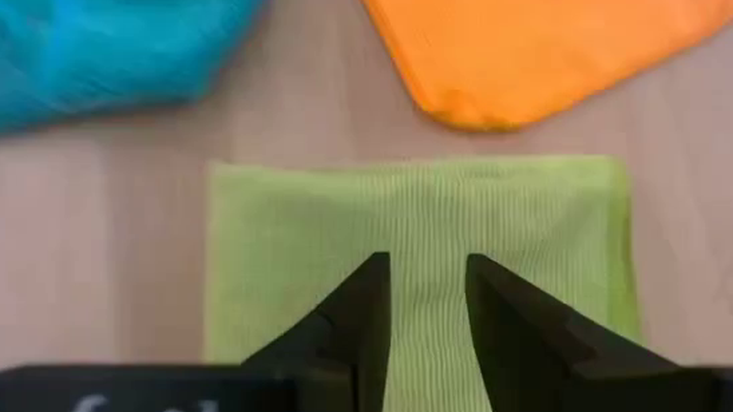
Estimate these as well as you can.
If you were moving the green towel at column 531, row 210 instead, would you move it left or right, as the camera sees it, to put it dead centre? Left
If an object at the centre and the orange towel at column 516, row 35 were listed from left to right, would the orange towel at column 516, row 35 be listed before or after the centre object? After
